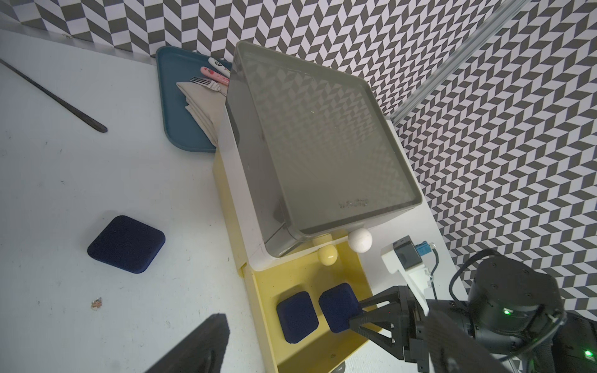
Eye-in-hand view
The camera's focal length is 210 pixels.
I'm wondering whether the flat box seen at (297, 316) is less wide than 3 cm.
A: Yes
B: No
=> B: No
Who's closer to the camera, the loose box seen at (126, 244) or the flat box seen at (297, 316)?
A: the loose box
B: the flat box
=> A: the loose box
